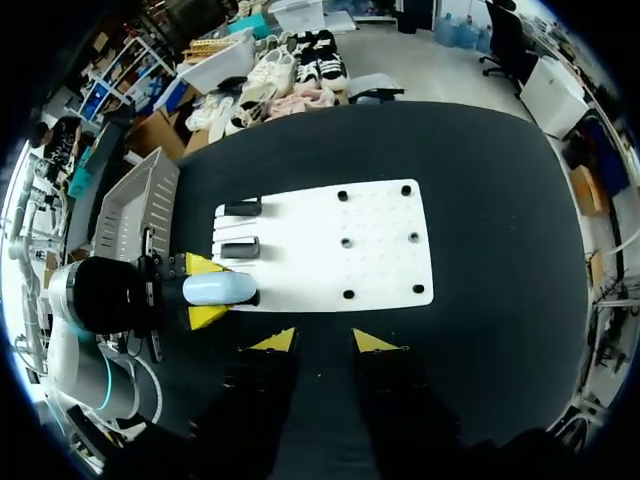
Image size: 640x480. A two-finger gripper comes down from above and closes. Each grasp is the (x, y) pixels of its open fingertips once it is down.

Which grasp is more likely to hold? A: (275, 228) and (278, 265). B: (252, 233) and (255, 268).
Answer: B

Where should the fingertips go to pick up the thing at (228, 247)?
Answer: [[247, 237], [247, 267]]

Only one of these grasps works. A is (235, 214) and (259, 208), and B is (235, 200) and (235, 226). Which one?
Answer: B

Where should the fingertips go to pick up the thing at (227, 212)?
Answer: [[246, 225], [247, 198]]

